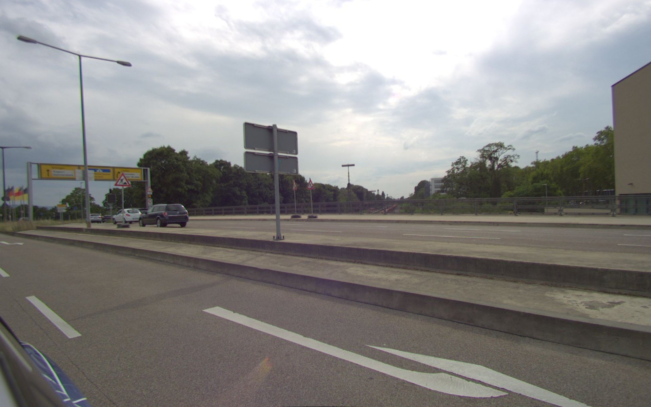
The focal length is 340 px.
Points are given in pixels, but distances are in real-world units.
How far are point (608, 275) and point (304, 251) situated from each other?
538 cm

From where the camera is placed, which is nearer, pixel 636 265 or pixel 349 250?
pixel 636 265

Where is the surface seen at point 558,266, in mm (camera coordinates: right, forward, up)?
(3296, 4691, -856)

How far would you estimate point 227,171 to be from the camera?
75.7 meters

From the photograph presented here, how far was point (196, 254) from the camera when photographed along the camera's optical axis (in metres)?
9.00

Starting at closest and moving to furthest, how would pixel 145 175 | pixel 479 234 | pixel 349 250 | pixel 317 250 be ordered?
pixel 349 250 < pixel 317 250 < pixel 479 234 < pixel 145 175

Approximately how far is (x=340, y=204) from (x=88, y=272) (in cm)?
2175

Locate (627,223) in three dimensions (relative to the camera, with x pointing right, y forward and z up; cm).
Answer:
(1256, 1383, -83)

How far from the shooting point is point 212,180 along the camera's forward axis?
228 feet

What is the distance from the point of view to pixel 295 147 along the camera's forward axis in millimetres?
9648

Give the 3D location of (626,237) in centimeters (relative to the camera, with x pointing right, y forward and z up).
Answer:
(939, 1038, -104)

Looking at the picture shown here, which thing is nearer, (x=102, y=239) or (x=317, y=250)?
(x=317, y=250)

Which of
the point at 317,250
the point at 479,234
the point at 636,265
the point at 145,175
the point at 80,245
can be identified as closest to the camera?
the point at 636,265

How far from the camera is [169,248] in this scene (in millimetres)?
10399

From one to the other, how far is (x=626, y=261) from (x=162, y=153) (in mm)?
59804

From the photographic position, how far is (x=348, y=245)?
7553mm

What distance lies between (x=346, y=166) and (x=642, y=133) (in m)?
30.4

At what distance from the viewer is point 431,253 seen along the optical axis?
5862 mm

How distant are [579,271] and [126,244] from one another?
13575 mm

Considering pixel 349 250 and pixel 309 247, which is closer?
pixel 349 250

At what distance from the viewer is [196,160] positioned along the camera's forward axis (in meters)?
66.0

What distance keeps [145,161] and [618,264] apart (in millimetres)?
62080

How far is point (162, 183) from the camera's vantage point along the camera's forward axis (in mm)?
55120
